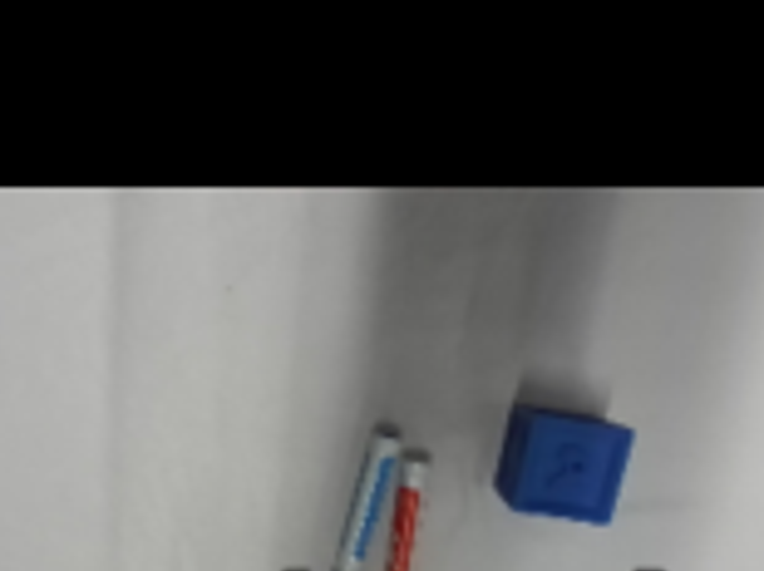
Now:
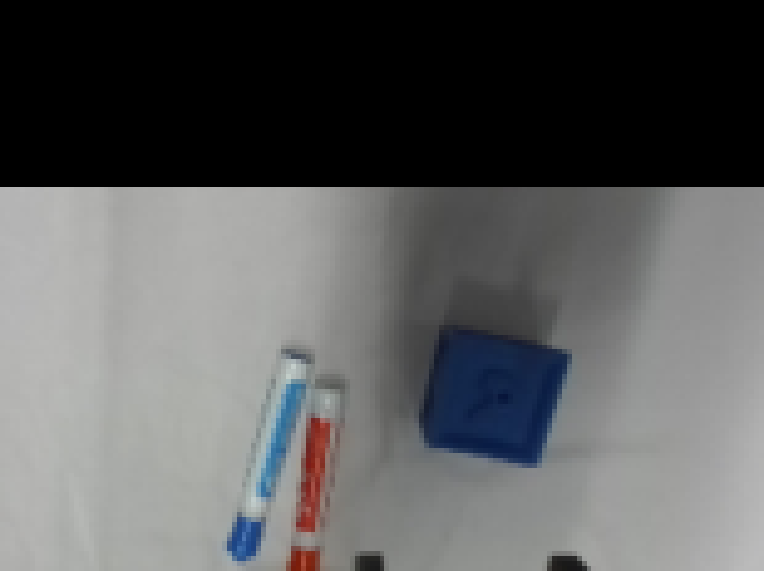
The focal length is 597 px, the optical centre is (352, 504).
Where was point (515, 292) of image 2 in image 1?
[575, 375]
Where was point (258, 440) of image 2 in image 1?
[354, 508]
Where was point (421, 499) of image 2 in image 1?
[497, 554]
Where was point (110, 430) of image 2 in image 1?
[221, 504]
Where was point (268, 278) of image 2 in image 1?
[361, 370]
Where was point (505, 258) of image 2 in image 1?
[565, 347]
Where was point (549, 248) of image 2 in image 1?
[603, 337]
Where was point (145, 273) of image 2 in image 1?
[255, 370]
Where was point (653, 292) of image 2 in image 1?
[694, 370]
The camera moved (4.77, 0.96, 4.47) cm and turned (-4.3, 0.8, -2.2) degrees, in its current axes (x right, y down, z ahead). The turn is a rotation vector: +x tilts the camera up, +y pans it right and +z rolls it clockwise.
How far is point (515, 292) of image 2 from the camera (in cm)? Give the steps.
In image 1: (575, 375)
Lens distortion: small
With the camera's turn undone = (575, 375) rotated by (4.3, -0.8, 2.2) degrees = (575, 337)
Parallax in x = 575 - 515 = 60 px
Pixels from centre = 575 - 352 = 223 px
Depth = (focal length · move right - pixels from centre · move ahead) / parallax = (597 · 4.77 - 223 · 4.47) / 60 = (2847.69 - 996.81) / 60 = 1850.88 / 60 = 30.8 cm
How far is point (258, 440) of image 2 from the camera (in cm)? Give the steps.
In image 1: (354, 508)
Lens distortion: small
With the camera's turn undone = (354, 508) rotated by (4.3, -0.8, 2.2) degrees = (346, 463)
Parallax in x = 346 - 258 = 88 px
Pixels from centre = 346 - 352 = -6 px
Depth = (focal length · move right - pixels from centre · move ahead) / parallax = (597 · 4.77 - (-6) · 4.47) / 88 = (2847.69 - (-26.82)) / 88 = 2874.51 / 88 = 32.7 cm
